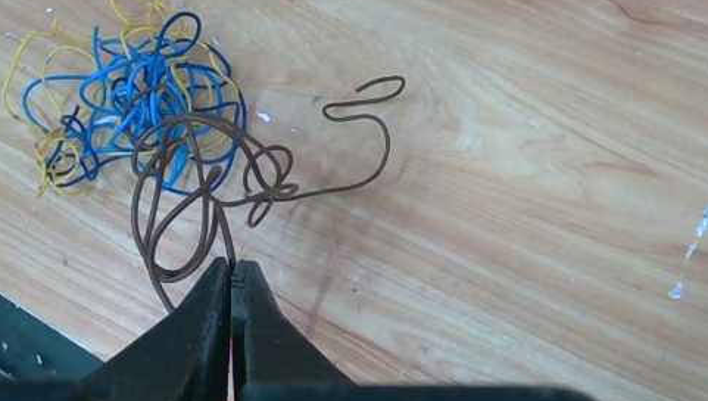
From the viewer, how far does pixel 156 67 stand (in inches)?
11.39

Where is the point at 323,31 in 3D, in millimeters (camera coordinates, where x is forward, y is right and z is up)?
(302, -16, 80)

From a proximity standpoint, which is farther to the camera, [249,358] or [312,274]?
[312,274]

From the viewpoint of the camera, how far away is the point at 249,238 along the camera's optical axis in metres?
0.29

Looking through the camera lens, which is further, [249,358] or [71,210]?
[71,210]

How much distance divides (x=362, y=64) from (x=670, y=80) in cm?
13.0

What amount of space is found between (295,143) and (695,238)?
0.561ft

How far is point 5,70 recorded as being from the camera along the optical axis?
310 millimetres

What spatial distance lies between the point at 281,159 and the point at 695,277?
0.18 metres

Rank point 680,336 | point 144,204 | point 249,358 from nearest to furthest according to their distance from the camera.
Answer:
point 249,358 → point 680,336 → point 144,204

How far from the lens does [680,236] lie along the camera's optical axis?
0.28m

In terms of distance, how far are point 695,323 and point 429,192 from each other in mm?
116

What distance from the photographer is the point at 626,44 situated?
29.2 centimetres

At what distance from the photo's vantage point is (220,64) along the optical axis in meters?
0.30

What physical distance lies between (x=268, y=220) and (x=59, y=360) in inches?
4.86

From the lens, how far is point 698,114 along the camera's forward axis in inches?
11.27

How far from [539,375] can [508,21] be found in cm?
15.4

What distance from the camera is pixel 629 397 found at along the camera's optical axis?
27.1cm

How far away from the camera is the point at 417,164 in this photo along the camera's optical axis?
0.951 ft

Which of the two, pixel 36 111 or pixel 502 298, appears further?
pixel 36 111

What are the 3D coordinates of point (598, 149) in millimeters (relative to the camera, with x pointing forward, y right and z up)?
(286, 102, 22)

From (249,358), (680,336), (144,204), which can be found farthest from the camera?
(144,204)

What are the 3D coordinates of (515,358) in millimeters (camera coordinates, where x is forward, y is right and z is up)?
(275, 66, -66)
